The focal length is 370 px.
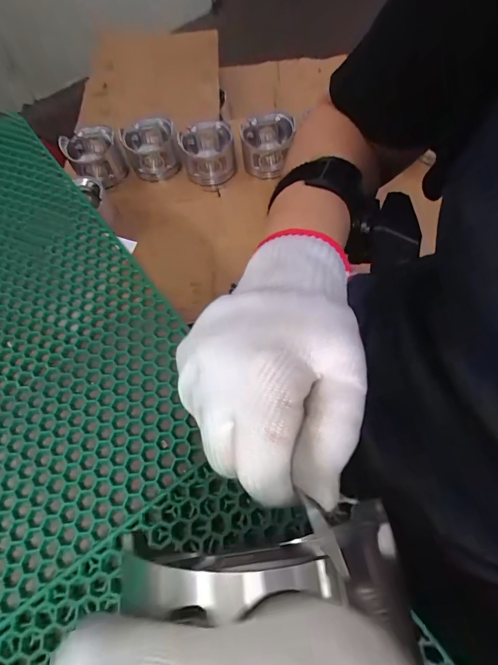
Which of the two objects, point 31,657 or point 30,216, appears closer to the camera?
point 31,657

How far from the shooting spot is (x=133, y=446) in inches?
9.78

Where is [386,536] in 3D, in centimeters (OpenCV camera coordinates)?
(5.5, 8.2, 14.7)

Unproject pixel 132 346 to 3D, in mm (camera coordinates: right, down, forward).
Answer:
(-89, 11, 281)

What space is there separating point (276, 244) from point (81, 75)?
5.851 feet

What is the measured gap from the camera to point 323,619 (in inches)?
3.83

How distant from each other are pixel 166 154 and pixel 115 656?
0.823 metres

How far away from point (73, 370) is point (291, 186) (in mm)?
205

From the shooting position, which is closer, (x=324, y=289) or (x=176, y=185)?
(x=324, y=289)

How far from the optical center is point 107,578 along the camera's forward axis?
21.0 cm

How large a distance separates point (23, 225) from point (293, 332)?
1.056 feet

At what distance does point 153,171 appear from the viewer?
797mm

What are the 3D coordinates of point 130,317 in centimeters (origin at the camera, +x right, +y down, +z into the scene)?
(-9.4, -1.2, 29.3)

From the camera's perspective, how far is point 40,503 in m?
0.234

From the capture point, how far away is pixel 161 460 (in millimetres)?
242

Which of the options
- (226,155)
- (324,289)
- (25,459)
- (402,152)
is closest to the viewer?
(324,289)

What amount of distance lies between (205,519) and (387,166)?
0.286m

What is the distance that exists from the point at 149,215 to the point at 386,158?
599 mm

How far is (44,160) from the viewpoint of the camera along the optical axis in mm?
384

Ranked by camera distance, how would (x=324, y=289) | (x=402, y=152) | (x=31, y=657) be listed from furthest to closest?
(x=402, y=152) → (x=31, y=657) → (x=324, y=289)

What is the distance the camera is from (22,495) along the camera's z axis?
237 millimetres

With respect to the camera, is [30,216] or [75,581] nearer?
[75,581]

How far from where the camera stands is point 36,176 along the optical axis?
1.227 ft
